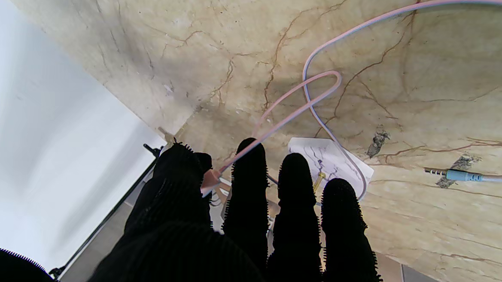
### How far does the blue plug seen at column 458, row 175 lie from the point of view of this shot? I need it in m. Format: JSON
{"result_m": 0.17}

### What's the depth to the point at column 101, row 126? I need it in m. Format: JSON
{"result_m": 1.42}

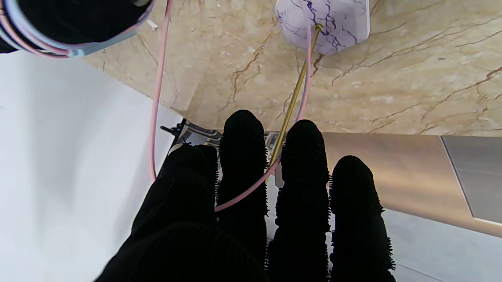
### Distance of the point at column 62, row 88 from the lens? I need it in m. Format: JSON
{"result_m": 1.27}

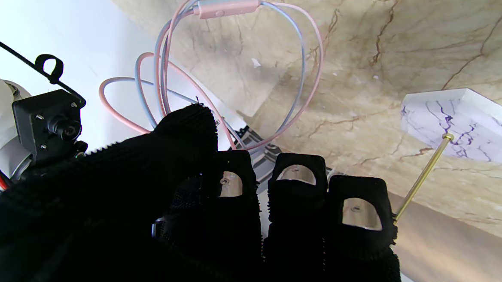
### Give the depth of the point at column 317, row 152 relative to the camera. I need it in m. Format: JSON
{"result_m": 0.62}

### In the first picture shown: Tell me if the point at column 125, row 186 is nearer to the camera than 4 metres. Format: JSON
{"result": true}

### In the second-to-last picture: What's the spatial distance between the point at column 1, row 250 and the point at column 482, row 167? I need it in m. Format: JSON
{"result_m": 1.97}

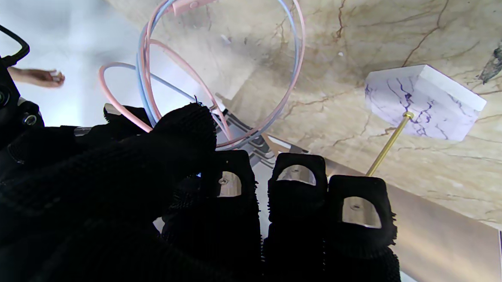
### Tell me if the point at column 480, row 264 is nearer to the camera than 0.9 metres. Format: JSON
{"result": true}

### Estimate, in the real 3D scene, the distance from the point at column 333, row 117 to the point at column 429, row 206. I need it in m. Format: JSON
{"result_m": 0.27}

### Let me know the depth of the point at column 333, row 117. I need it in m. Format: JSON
{"result_m": 0.38}

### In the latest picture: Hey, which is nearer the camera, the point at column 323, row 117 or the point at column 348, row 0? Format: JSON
{"result": "point at column 348, row 0"}

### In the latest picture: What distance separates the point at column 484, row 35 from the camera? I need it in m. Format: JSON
{"result_m": 0.14}

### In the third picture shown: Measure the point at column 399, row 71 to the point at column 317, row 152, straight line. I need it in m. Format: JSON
{"result_m": 0.42}

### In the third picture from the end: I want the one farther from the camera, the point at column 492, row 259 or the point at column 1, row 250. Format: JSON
{"result": "point at column 1, row 250"}

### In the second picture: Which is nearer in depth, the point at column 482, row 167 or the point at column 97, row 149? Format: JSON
{"result": "point at column 482, row 167"}

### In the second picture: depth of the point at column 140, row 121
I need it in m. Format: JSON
{"result_m": 1.56}

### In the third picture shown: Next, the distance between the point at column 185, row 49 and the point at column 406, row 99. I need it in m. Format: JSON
{"result_m": 0.51}

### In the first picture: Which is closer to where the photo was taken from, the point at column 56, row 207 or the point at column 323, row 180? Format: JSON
{"result": "point at column 323, row 180"}

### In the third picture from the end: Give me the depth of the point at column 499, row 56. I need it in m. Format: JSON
{"result_m": 0.23}

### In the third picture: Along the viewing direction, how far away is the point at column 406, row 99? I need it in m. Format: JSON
{"result_m": 0.23}

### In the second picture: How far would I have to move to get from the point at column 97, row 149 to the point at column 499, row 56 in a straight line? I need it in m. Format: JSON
{"result_m": 1.69}

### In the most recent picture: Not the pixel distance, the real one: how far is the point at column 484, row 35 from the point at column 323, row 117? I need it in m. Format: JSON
{"result_m": 0.26}

